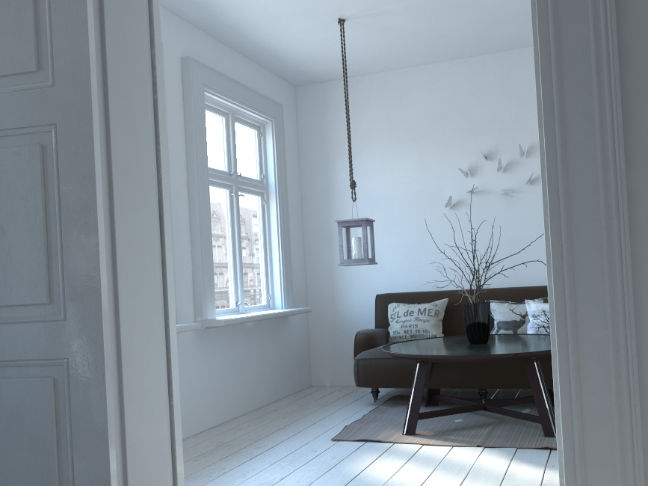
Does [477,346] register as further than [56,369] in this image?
Yes

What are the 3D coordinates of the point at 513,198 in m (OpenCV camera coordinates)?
(1.58, -0.37, 5.50)

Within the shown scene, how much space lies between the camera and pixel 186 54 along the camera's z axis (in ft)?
15.2

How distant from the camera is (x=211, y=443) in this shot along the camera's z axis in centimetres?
411

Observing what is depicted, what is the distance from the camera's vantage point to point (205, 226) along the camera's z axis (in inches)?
180

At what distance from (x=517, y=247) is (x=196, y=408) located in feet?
9.49

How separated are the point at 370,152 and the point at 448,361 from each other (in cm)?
270

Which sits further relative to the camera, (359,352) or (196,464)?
(359,352)

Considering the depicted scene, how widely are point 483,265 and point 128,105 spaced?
3964 millimetres

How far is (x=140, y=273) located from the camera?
7.18 ft

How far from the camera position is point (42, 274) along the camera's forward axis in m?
2.06

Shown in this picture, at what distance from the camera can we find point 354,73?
6009mm

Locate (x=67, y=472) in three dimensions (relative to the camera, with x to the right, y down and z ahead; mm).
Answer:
(-782, 699, 2021)

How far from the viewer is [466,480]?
302cm

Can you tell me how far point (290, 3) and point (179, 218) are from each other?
1.60 m

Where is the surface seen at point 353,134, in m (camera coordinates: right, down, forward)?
(0.27, -0.99, 6.07)

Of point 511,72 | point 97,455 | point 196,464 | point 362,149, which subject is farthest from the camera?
point 362,149

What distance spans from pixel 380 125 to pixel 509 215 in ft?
4.61

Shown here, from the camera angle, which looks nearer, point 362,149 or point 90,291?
point 90,291

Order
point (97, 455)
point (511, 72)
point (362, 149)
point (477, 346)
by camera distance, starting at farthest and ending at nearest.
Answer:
point (362, 149) > point (511, 72) > point (477, 346) > point (97, 455)

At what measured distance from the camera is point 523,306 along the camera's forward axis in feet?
16.4

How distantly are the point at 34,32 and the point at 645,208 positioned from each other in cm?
183

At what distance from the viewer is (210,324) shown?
4408mm
